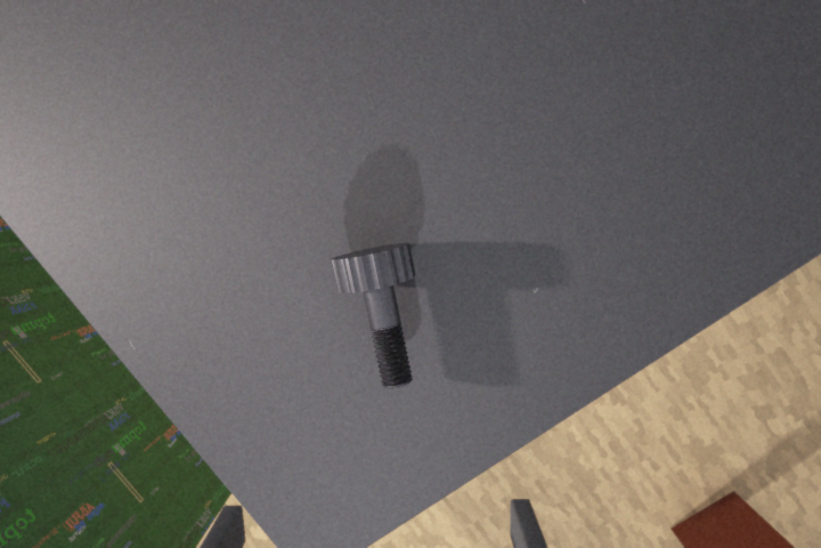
> Looking at this photo, what's the depth of the bolt in cm? Use a full sentence.
The depth of the bolt is 28 cm.
> From the wrist camera, does point (759, 185) show up left or right of the gripper? Use a full sentence.
In the photo, point (759, 185) is found to the right of the gripper.
> Looking at this frame, how far are the fingertips from point (132, 242) in cm? Tell me briefly.
Straight-line range from the fingertips to point (132, 242): 27 cm.
> How far does the TCP still need to travel forward to reach the level of point (424, 186) in cm? Use a full sentence.
The fingertips would come level with point (424, 186) after a forward move of 20 cm.
